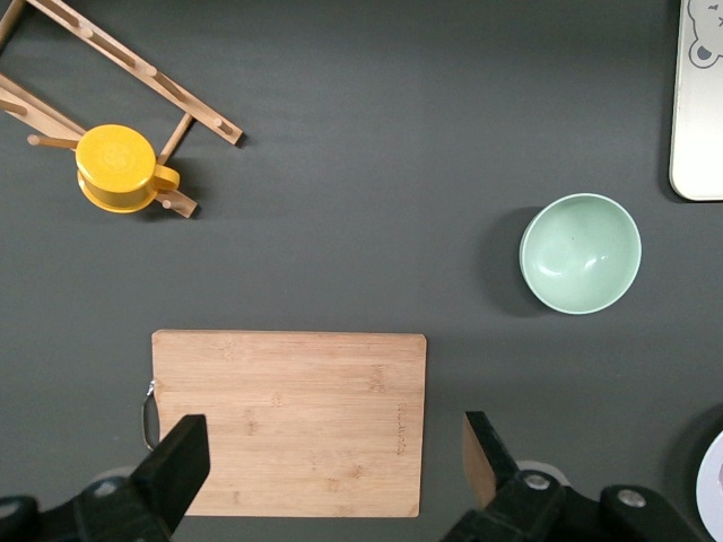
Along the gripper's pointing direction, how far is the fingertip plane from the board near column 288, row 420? 36.4 centimetres
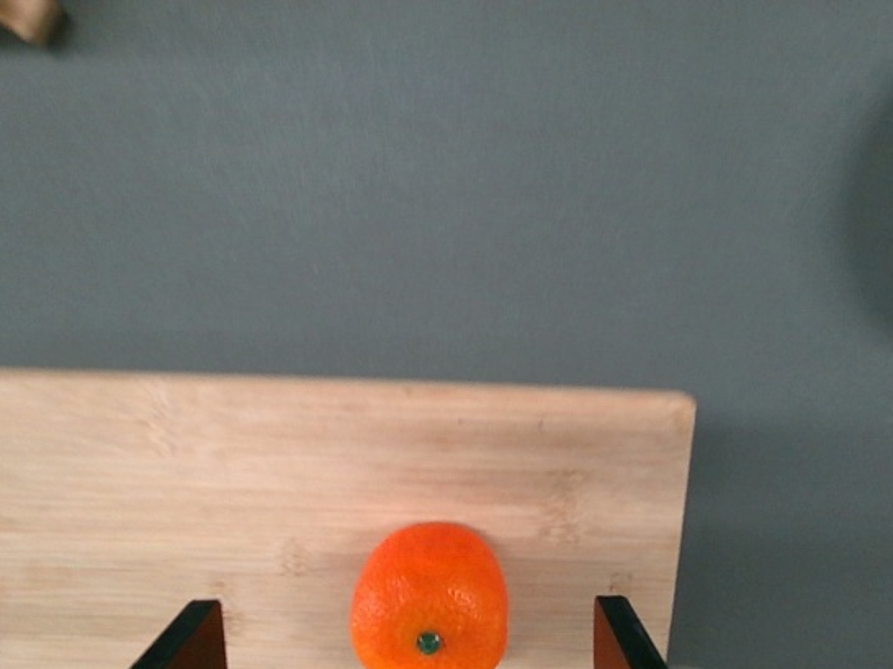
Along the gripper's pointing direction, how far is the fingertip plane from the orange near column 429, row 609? 8.1 centimetres
